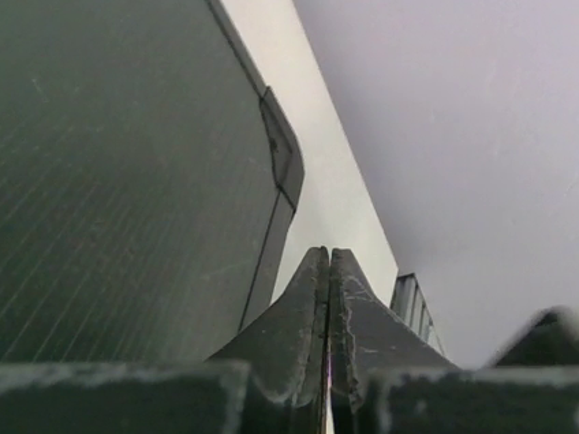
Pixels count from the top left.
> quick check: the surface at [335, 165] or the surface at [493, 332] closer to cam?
the surface at [335, 165]
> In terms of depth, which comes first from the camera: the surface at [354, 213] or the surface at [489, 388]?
the surface at [489, 388]
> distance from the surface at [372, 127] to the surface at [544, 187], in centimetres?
about 23.2 centimeters
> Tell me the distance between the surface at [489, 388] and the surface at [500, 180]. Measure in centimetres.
about 74.8 centimeters
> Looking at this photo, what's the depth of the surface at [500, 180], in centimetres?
about 73.2 centimeters
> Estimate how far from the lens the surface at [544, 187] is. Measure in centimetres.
about 71.9 centimeters
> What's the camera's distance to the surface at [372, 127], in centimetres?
about 75.1 centimeters
